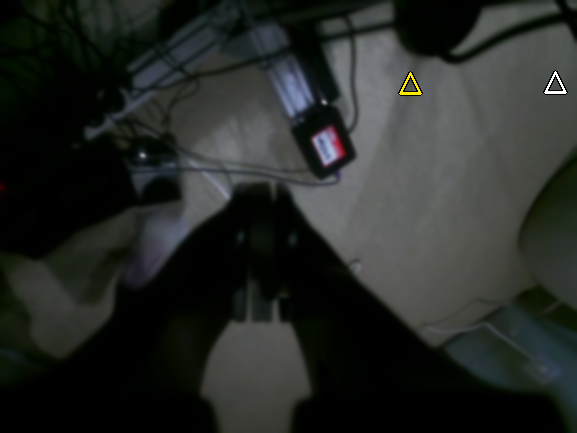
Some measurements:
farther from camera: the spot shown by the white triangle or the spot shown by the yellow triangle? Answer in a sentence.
My answer is the spot shown by the white triangle.
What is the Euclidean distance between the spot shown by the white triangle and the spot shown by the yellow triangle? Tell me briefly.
Around 132 mm, point to point.
